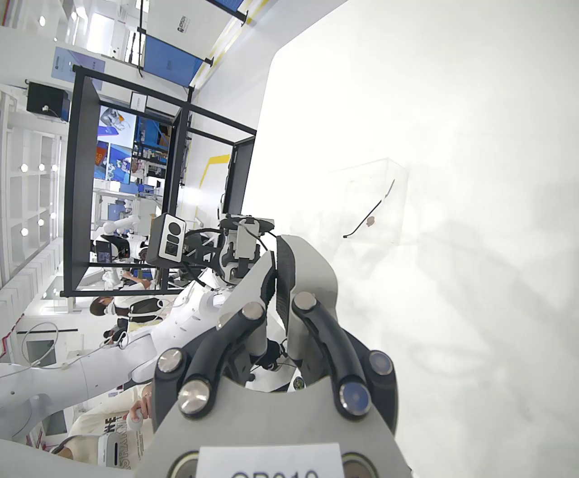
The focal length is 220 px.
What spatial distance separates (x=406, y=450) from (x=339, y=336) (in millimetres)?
283

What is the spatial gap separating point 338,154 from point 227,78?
2.77m

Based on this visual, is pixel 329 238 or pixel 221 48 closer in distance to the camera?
pixel 329 238

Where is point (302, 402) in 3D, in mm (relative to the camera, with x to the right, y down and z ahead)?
(5, 44, 57)

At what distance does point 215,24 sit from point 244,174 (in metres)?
2.47

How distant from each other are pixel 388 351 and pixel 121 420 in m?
1.03

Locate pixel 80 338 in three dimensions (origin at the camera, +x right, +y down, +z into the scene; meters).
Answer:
(-2.814, 1.402, 2.874)

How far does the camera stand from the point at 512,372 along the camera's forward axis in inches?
6.38

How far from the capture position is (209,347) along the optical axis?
68 mm

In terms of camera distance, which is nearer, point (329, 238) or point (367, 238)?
point (367, 238)

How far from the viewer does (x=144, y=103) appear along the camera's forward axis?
93.20 inches

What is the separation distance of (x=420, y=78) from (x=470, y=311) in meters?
0.27

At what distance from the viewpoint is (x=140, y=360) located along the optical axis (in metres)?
0.45

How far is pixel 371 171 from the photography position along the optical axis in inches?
11.62

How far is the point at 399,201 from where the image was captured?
0.855 ft

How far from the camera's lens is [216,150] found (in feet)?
8.47

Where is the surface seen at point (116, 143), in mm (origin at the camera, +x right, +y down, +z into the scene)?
(-2458, -1385, 3087)

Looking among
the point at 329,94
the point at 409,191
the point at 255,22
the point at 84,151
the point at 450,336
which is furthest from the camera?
the point at 255,22

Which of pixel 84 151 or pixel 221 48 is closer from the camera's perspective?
pixel 84 151

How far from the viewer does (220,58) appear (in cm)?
269.8

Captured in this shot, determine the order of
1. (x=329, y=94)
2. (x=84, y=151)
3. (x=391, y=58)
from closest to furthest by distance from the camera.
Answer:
(x=391, y=58)
(x=329, y=94)
(x=84, y=151)

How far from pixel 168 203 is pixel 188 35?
8.669 feet

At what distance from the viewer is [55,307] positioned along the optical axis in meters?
2.93
